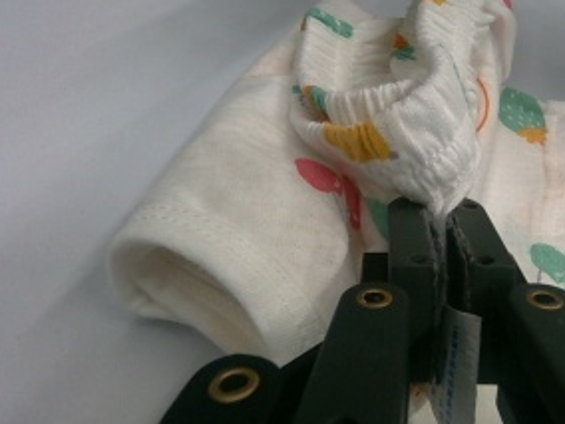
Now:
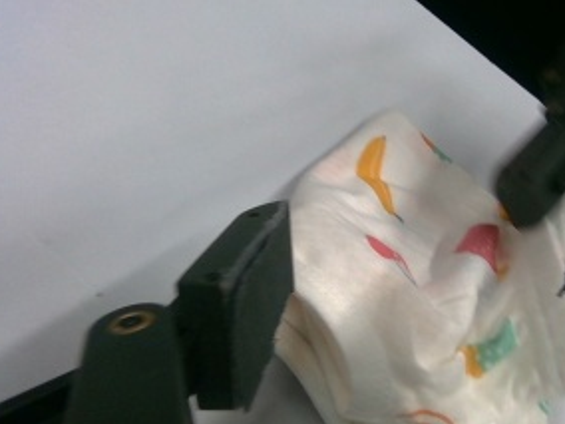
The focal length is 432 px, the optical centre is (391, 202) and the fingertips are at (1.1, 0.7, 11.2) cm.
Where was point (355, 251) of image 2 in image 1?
[275, 184]
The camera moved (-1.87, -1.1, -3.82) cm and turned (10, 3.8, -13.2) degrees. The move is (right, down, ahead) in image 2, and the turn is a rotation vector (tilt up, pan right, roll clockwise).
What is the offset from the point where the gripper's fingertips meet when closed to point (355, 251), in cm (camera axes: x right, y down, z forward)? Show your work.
Same point in image 1: (275, 184)
Lens distortion: small
Corrected for the turn = (275, 184) rotated by (-10, -3.8, 13.2) degrees = (242, 229)
Disparity in x = 242 - 355 = -113 px
Pixels from centre = 242 - 391 = -149 px
Depth = (focal length * move right - pixels from centre * move ahead) / disparity = (432 * (-1.87) - (-149) * (-3.82)) / (-113) = (-807.84 - 569.18) / (-113) = -1377.02 / (-113) = 12.2 cm
Right of the camera = (x - centre x) * depth / focal length = (355 - 391) * 12.2 / 432 = -1.0 cm
Down from the camera = (y - centre y) * depth / focal length = (251 - 202) * 12.2 / 432 = 1.4 cm
From the fingertips = (right, down, depth) - fingertips = (-1.0, 1.4, 12.2) - (1.1, 0.7, 11.2) = (-2.1, 0.7, 1.0) cm
Between the fingers? maybe
